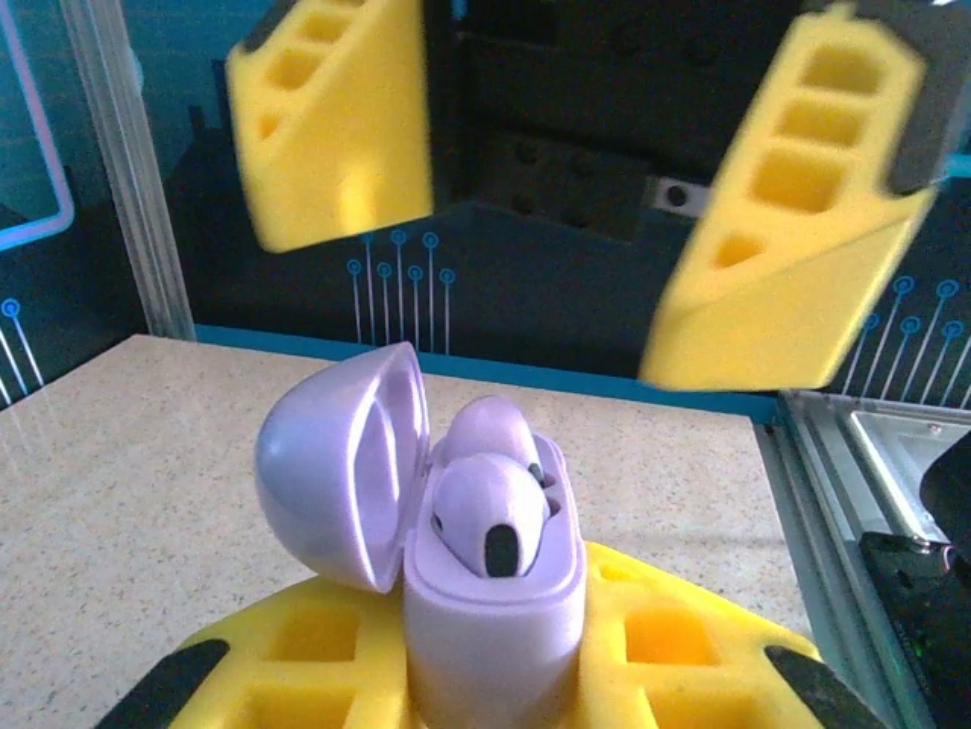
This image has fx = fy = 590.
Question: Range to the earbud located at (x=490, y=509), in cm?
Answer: 6.1cm

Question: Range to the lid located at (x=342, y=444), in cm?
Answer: 5.8cm

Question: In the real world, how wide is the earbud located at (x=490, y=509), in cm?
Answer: 1.3cm

